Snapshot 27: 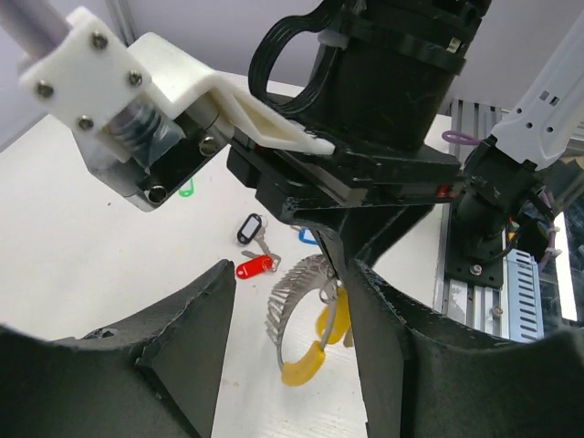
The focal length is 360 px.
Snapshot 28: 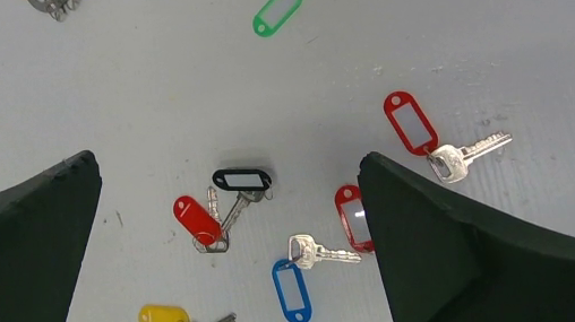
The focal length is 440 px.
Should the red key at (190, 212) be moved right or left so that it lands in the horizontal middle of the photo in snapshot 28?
right

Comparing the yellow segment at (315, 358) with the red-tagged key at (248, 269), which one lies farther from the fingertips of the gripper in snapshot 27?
red-tagged key

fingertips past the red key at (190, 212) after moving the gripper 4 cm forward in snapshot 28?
no

